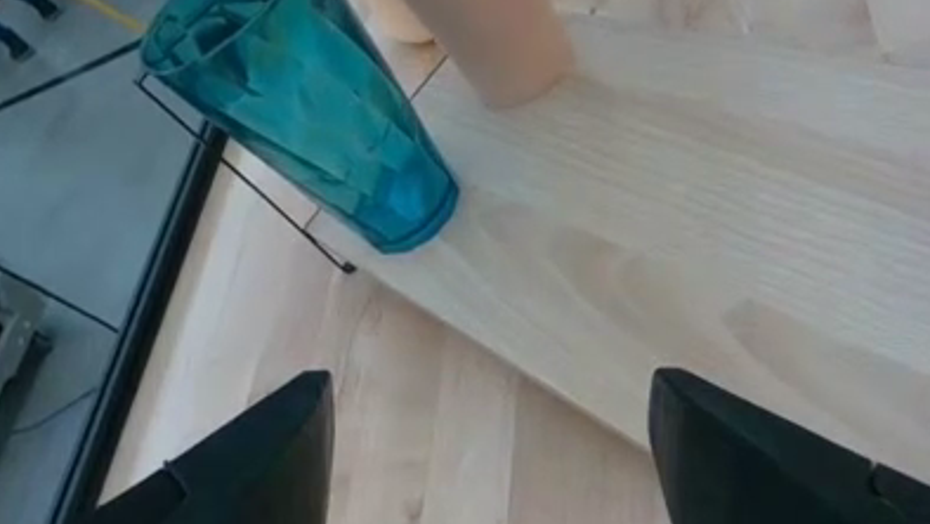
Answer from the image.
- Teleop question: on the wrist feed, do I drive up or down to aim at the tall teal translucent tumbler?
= up
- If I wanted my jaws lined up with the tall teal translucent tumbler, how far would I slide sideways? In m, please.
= left 0.076
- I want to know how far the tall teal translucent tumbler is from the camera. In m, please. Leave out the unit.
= 0.298
